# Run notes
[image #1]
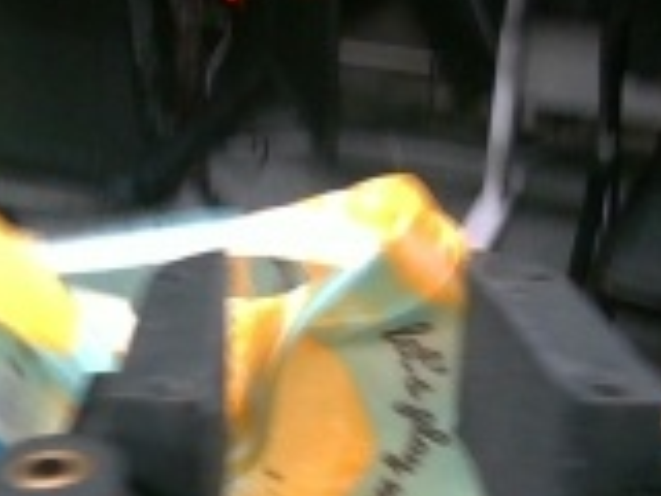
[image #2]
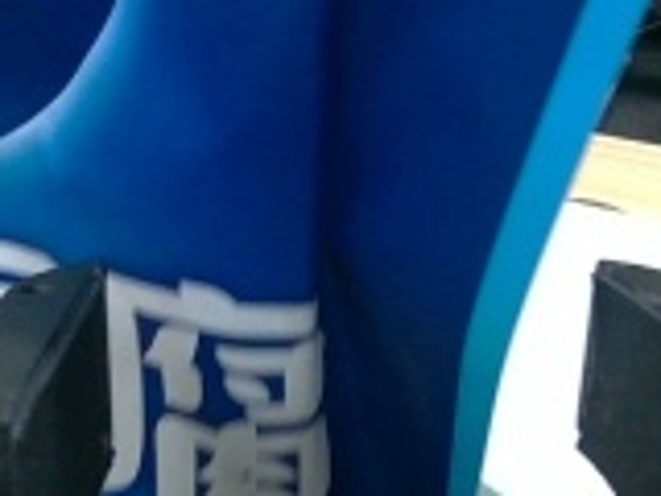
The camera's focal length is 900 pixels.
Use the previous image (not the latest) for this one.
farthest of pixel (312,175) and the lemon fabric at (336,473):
pixel (312,175)
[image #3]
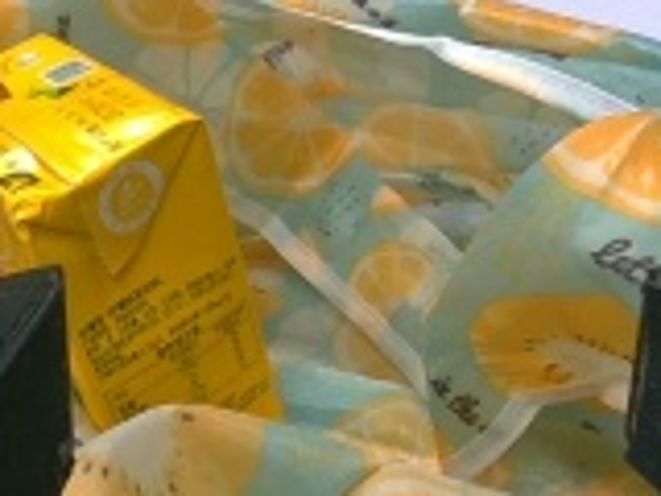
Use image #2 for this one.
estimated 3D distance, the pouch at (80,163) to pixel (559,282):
0.27 m
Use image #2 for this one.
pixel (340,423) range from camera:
0.12 m
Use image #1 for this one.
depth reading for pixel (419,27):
2.16 m
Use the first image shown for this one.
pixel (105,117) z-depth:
1.69 m
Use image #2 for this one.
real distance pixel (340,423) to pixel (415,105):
0.05 m
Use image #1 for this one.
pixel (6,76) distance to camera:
1.61 m
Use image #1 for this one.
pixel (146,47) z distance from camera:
1.73 m
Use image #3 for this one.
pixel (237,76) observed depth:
0.24 m
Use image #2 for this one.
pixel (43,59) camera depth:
0.11 m
